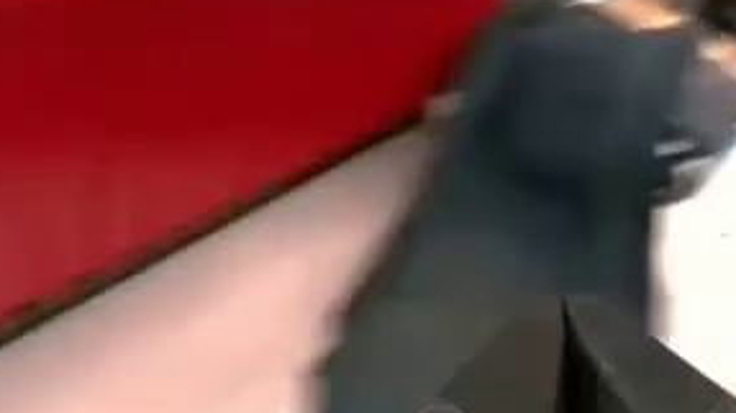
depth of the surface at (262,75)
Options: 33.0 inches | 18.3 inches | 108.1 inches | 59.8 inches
18.3 inches
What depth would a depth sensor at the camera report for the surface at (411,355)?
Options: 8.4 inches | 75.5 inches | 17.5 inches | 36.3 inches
17.5 inches
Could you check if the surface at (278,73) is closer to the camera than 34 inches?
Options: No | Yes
Yes
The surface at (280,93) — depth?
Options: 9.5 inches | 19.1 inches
19.1 inches
